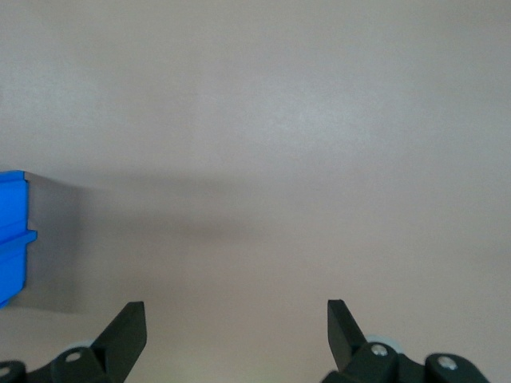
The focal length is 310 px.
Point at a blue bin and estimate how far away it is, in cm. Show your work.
Location: (14, 234)
Opposite edges: (18, 171), (18, 292)
Size in the image = 292 − 171 = 121 px
Physical size ≈ 23.6 cm
Depth = focal length × physical size / size in the image = 310 × 23.6 / 121 = 60.5 cm
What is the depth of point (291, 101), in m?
0.569
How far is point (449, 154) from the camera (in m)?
0.589
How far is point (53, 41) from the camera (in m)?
0.546
